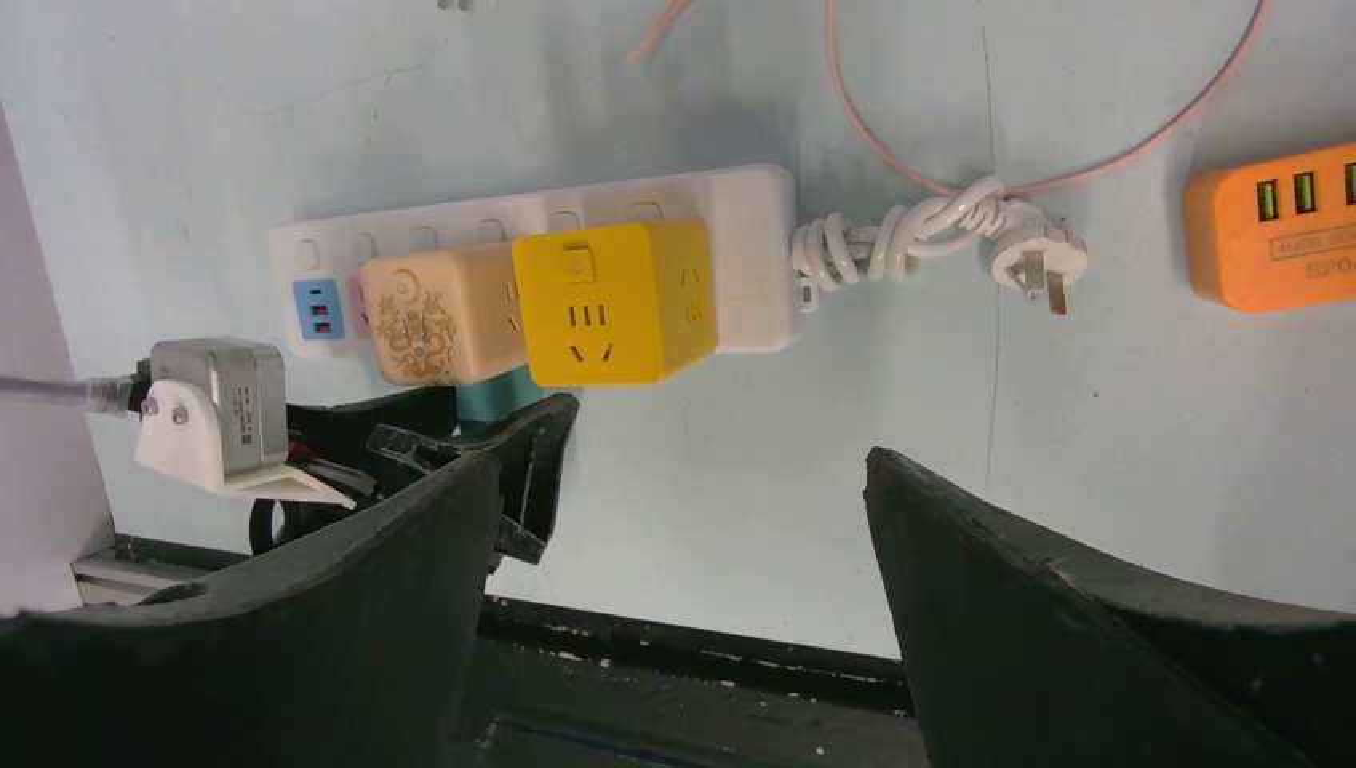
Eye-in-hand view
### What's the actual width across the yellow cube adapter at column 614, row 280?
Something like 7.8 centimetres.

### Tell me how far into the scene the white power strip sits, measured from the camera.
28.6 centimetres.

### Based on this photo, what's the distance between the beige cube plug at column 440, row 295 and the white power strip at column 741, row 199?
About 13.0 centimetres.

